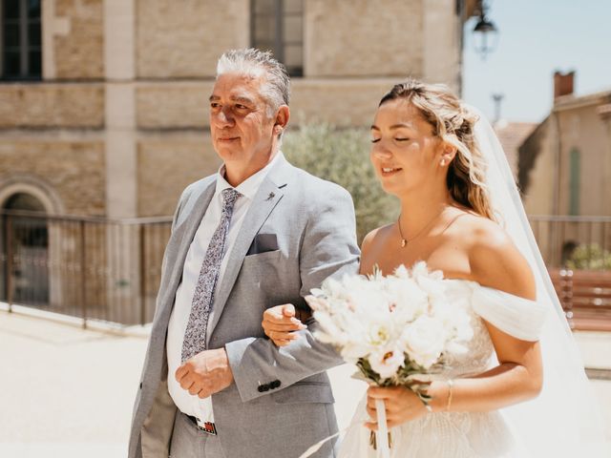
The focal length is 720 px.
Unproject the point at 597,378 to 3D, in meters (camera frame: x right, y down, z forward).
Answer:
(2.65, 1.36, 6.52)

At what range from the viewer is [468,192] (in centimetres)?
210

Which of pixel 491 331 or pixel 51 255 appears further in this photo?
pixel 51 255

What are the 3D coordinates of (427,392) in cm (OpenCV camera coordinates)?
(30, 41, 178)

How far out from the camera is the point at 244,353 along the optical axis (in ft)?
7.20

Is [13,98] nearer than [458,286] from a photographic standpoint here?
No

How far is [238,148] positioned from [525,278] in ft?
3.28

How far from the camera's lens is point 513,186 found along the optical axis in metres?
2.42

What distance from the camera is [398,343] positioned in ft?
5.49

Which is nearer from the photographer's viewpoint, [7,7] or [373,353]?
[373,353]

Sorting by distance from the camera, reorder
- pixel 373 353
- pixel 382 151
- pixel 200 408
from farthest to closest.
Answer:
1. pixel 200 408
2. pixel 382 151
3. pixel 373 353

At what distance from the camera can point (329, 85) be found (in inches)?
515

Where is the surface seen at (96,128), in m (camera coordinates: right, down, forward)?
(-3.94, -1.90, 13.55)

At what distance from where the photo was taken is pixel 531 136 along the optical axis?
89.5ft

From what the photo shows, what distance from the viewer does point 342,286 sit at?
181cm

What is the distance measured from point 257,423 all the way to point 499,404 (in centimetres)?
79

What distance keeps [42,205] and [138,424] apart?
12577mm

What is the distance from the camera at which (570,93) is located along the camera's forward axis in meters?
25.9

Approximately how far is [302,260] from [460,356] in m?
0.59

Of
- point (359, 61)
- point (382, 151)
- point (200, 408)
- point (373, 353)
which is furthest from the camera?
point (359, 61)

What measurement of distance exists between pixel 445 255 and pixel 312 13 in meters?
11.7

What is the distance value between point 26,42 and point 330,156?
24.0 feet

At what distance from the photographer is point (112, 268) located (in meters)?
13.1
